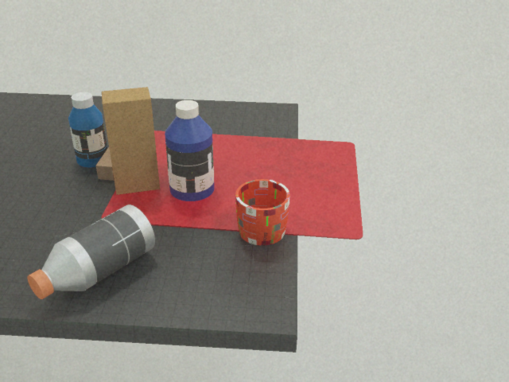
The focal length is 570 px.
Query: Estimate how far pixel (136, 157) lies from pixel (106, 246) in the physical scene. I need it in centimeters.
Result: 18.2
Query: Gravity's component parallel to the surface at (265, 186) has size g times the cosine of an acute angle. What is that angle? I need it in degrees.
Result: 0
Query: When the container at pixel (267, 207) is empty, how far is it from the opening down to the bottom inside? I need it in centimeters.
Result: 5.6
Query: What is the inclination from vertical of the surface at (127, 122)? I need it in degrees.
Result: 0
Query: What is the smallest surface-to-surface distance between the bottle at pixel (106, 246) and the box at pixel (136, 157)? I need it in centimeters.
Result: 9.5
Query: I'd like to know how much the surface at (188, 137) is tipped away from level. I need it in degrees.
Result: 54
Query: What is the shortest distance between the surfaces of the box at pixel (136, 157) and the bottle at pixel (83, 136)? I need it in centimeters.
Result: 5.6
